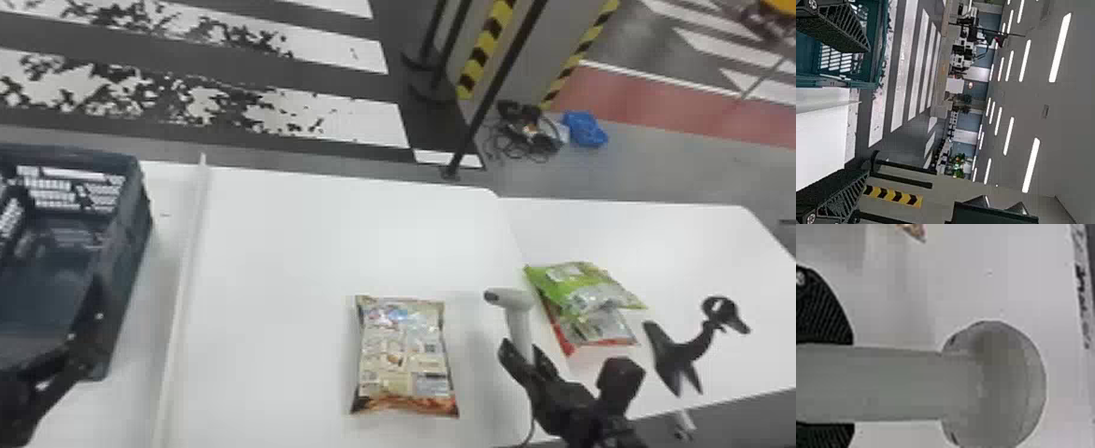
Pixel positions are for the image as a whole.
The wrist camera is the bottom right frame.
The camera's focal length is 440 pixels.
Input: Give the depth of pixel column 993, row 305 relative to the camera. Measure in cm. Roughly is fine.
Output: It's roughly 42 cm from the lens.
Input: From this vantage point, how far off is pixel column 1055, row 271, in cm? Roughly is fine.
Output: Pixel column 1055, row 271 sits about 55 cm away.
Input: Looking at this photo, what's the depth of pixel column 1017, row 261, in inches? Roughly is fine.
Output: About 19 in.
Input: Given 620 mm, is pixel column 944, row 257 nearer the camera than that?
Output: yep
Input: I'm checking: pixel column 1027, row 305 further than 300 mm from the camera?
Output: yep
